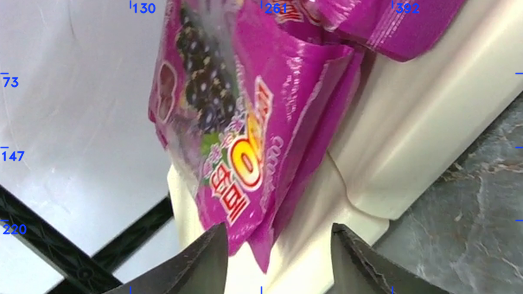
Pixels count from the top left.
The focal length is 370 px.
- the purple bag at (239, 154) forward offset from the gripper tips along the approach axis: 5.5 cm
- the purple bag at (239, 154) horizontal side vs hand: Left
